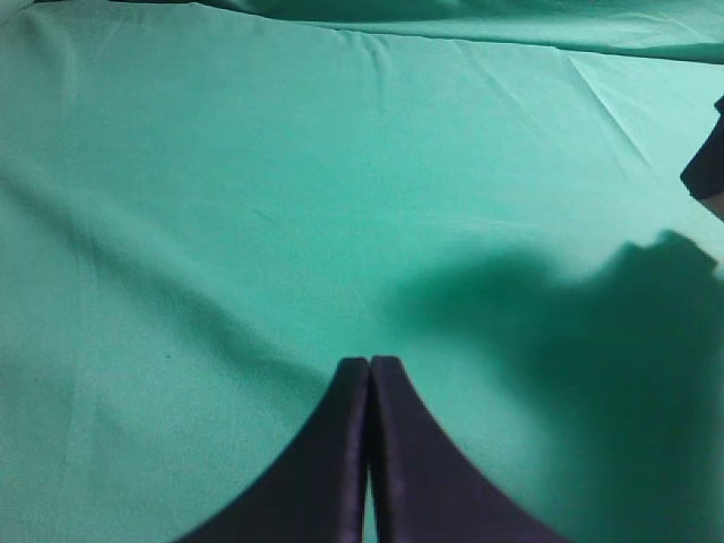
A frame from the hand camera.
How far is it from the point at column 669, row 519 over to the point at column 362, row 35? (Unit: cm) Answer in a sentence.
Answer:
In the real scene, the point at column 669, row 519 and the point at column 362, row 35 are separated by 44.5cm, point to point.
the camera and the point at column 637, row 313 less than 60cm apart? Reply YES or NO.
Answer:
YES
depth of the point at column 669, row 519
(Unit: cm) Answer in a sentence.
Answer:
From the viewpoint of this photo, the point at column 669, row 519 is 22.6cm away.
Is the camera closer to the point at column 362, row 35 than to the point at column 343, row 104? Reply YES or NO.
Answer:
NO
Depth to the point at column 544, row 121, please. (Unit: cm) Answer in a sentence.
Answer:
The point at column 544, row 121 appears at a camera distance of 44.2cm.
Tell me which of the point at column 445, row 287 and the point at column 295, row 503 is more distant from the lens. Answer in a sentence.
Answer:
Measured from the camera, the farther of the point at column 445, row 287 and the point at column 295, row 503 is the point at column 445, row 287.
